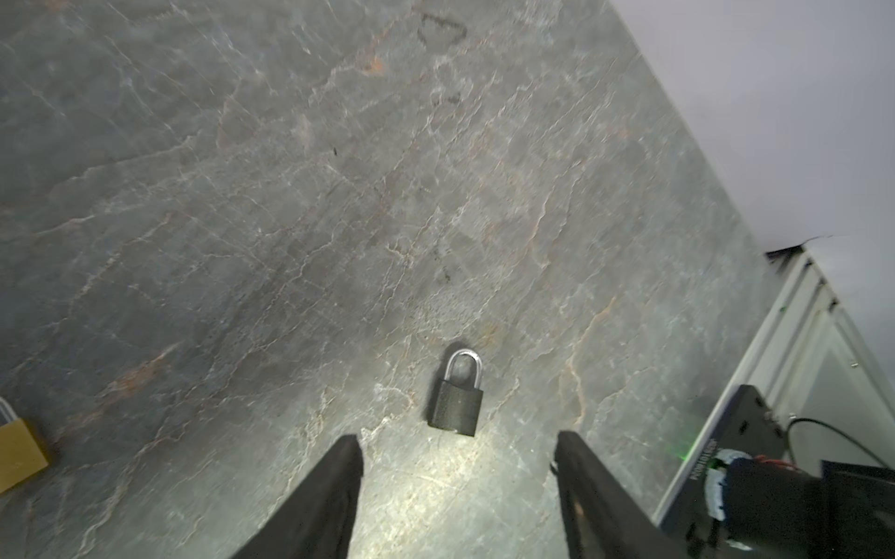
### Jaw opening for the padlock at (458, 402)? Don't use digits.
Three centimetres.

